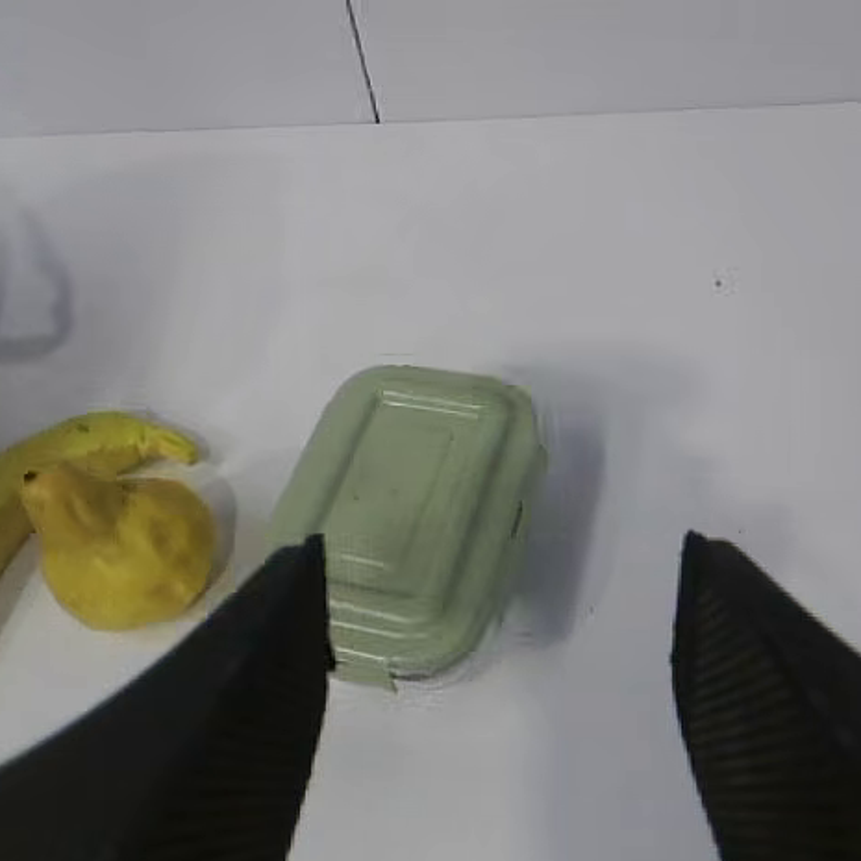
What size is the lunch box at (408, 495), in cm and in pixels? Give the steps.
True size ≈ 14.6 cm
Opposite edges: (356, 681), (444, 371)
Size in the image = √((444 − 356)² + (681 − 371)²) = 322 px
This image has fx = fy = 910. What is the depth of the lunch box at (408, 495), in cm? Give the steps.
Depth = focal length × true size / size in the image = 910 × 14.6 / 322 = 41.3 cm
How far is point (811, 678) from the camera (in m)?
0.084
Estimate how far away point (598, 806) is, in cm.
35.6
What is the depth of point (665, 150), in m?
0.600
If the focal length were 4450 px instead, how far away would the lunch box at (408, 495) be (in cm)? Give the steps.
Depth = focal length × true size / size in the image = 4450 × 14.6 / 322 = 201.8 cm
